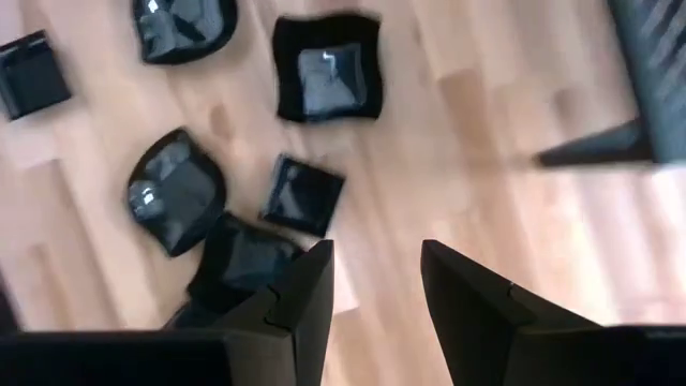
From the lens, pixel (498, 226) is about 12.5 in away.
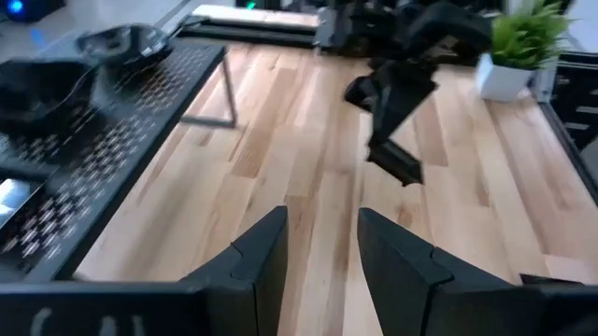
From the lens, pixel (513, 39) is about 21.3 in away.
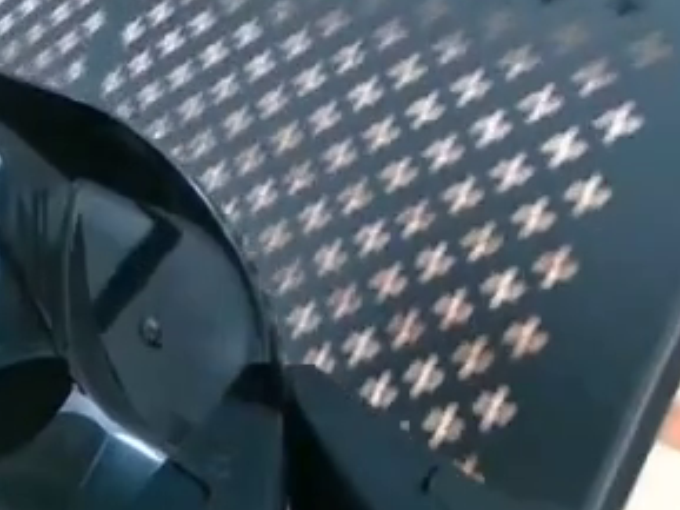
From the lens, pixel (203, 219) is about 4.5 in away.
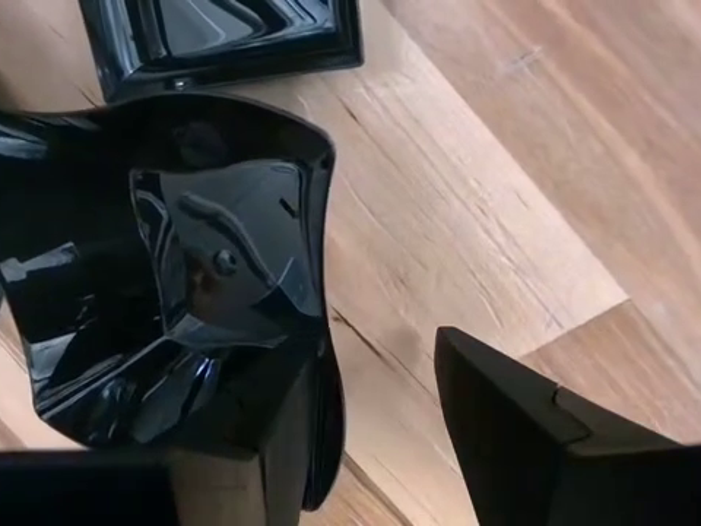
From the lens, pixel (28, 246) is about 4.7 in away.
